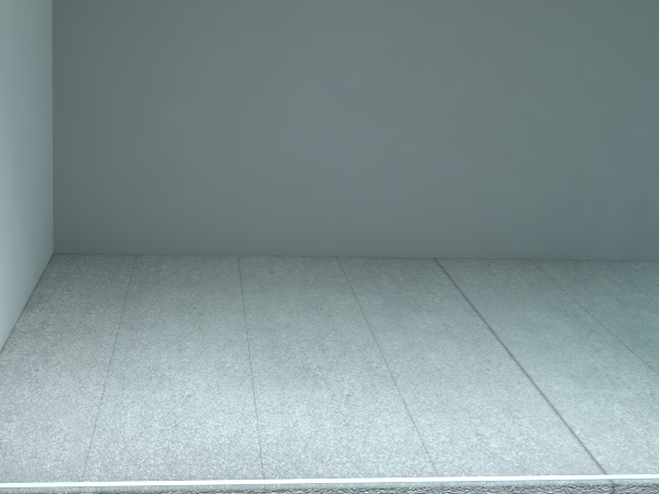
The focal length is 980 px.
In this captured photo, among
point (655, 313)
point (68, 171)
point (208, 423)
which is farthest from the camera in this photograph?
point (68, 171)

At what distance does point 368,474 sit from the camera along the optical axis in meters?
2.54

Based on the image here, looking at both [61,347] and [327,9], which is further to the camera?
[327,9]

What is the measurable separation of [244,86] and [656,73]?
1.85 m

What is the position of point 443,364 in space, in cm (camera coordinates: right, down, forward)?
(37, 38, 326)

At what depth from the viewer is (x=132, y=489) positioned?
7.91 feet

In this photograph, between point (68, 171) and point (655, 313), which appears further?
point (68, 171)

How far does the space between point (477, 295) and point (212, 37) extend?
1541 mm

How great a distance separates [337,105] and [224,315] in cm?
114

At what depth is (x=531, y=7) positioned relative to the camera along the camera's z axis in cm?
421

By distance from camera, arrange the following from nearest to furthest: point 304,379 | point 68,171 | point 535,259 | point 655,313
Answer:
1. point 304,379
2. point 655,313
3. point 68,171
4. point 535,259

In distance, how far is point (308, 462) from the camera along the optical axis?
8.48 ft

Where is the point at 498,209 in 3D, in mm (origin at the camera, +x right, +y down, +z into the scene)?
(768, -172, 4451)

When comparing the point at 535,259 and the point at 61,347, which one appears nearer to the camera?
the point at 61,347

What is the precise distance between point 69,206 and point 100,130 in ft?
1.18

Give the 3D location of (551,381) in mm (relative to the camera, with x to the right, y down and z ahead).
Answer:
(708, 425, 3178)

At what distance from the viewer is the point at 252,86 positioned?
4.16m

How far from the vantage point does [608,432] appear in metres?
2.84

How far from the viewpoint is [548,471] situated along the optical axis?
2.61 metres

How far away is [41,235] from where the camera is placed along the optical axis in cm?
391

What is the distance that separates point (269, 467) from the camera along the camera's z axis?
255cm

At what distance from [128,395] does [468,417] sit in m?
1.00

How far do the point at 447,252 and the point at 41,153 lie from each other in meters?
1.84
